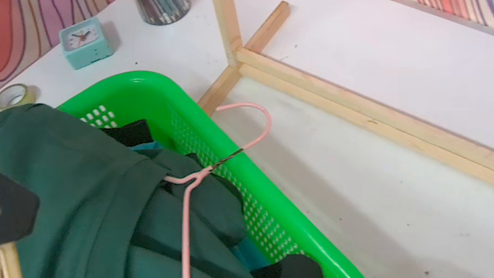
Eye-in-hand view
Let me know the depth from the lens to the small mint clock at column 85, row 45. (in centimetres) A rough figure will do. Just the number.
54

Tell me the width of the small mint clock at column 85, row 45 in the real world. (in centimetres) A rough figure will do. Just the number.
6

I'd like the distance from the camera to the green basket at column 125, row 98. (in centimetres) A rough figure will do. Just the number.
41

